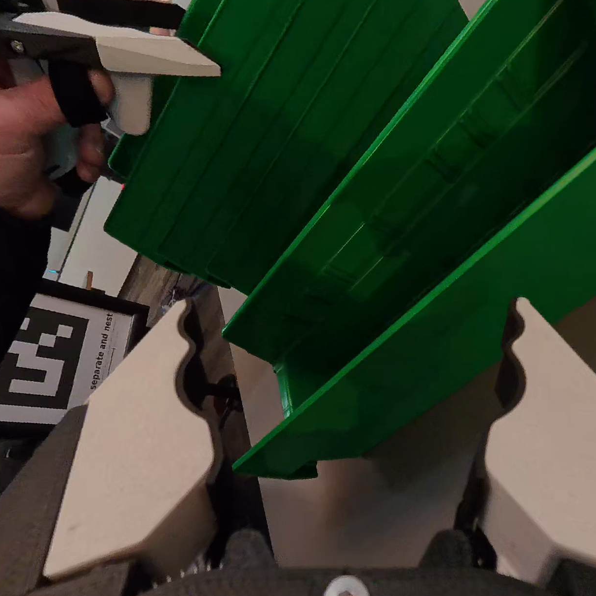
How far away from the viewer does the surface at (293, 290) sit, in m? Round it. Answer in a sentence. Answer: The estimated depth of the surface at (293, 290) from the camera is 0.26 m.
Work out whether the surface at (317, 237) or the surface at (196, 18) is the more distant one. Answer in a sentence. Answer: Comparing the surface at (317, 237) with the surface at (196, 18), the object at greater depth is the surface at (196, 18).
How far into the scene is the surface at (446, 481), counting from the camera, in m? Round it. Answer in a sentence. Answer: The surface at (446, 481) is at a depth of 0.22 m.
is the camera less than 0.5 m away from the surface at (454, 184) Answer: Yes.
